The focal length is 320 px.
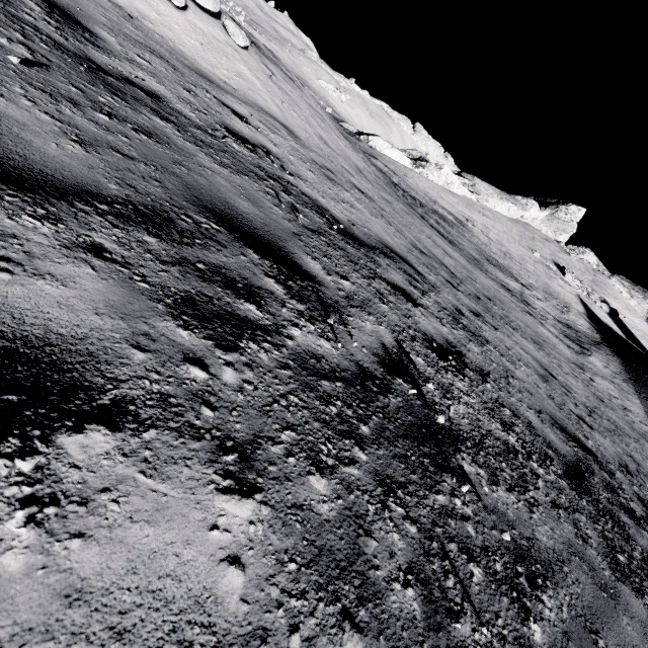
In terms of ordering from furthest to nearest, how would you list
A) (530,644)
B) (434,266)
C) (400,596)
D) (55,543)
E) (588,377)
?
1. (588,377)
2. (434,266)
3. (530,644)
4. (400,596)
5. (55,543)

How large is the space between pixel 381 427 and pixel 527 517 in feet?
4.38

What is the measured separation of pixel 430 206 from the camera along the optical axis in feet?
70.5

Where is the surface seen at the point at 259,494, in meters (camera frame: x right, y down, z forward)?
(-0.21, 0.57, 1.08)

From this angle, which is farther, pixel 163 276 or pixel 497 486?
pixel 497 486

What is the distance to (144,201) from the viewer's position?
198 cm

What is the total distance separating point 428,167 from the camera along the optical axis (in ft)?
98.1

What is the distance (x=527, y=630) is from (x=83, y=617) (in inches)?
68.3

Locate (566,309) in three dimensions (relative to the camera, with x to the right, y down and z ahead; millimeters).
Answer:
(18781, -1137, 25094)

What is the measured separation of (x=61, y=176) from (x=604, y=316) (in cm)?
3927

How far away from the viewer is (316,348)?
2.07 m

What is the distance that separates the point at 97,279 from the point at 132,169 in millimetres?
1261

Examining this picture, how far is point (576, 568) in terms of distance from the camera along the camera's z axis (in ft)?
7.04

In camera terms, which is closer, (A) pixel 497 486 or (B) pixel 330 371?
(B) pixel 330 371

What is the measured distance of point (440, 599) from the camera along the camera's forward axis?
4.07ft

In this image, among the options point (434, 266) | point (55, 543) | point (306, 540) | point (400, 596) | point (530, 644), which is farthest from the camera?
point (434, 266)

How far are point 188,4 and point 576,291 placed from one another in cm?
3579

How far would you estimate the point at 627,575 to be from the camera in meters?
2.62

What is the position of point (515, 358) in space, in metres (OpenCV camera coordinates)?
(3.98, 0.72, 6.72)

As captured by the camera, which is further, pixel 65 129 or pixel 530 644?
pixel 65 129

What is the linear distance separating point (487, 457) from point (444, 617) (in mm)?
1629

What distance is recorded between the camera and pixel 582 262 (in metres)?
39.3

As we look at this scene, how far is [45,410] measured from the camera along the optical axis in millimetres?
902
